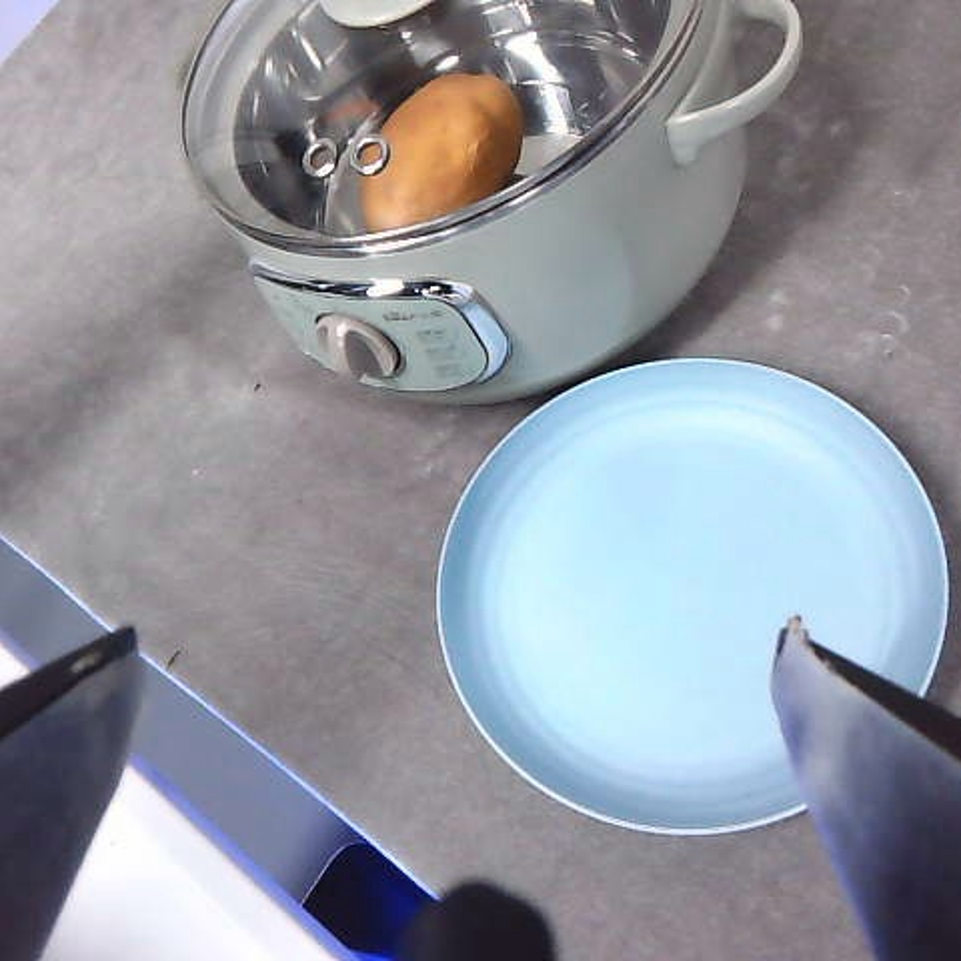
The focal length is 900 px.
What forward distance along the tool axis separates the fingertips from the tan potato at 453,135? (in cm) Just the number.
31.6
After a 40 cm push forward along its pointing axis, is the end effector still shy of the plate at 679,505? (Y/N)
N.
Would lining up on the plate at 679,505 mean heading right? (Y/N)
Y.
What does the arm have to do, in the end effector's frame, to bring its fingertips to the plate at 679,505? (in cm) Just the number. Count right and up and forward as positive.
[9.6, -8.2, 24.9]
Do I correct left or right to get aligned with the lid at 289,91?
left
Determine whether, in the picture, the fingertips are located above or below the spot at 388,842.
Above.
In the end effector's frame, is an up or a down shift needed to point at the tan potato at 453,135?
up
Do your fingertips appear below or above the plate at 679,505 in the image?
Below.
